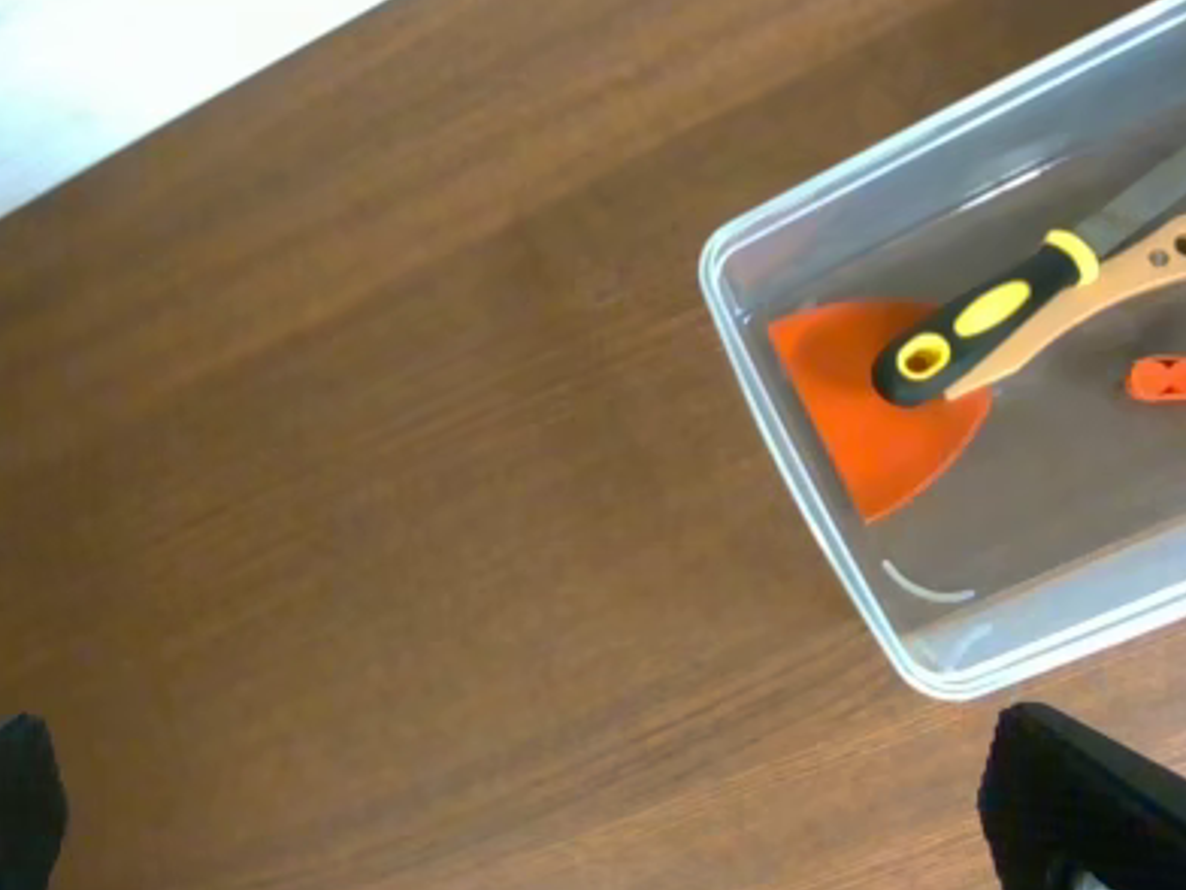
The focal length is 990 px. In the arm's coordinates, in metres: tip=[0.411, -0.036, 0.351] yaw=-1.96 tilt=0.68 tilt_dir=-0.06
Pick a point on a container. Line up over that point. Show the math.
Container: at (1042, 504)
Going straight down, the gripper lands at: (730, 631)
Error right in the image ≈ 0.132 m
Error up in the image ≈ 0.054 m
Image right, in the arm's axes = (cos(yaw), sin(yaw)) = (cos(-1.96), sin(-1.96)) = (-0.379, -0.925)
Image up, in the arm's axes = (-sin(yaw), cos(yaw)) = (0.925, -0.379)
Move = error right × image right + error up × image up = 0.132 × (-0.379, -0.925) + 0.054 × (0.925, -0.379) = (0.000, -0.143) m
Target = tip + move = (0.411, -0.036) + (0.000, -0.143) = (0.411, -0.179) m
Distance to move = √(0.000² + (-0.143)²) = 0.143 m
Lined up already (within 0.02 m)? 0.143 ≥ 0.02, so no
